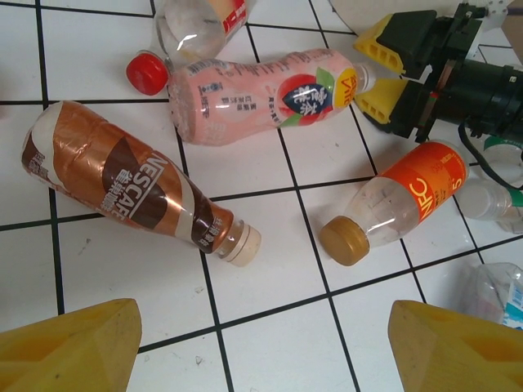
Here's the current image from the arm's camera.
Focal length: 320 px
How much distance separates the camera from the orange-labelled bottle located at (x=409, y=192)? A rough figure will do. ~275 mm
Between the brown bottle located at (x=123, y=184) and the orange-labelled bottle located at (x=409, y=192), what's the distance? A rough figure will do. ~224 mm
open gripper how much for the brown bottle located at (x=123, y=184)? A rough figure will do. ~52 mm
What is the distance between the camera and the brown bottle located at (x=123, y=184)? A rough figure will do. ~199 mm
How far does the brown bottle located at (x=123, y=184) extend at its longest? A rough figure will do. ~157 mm
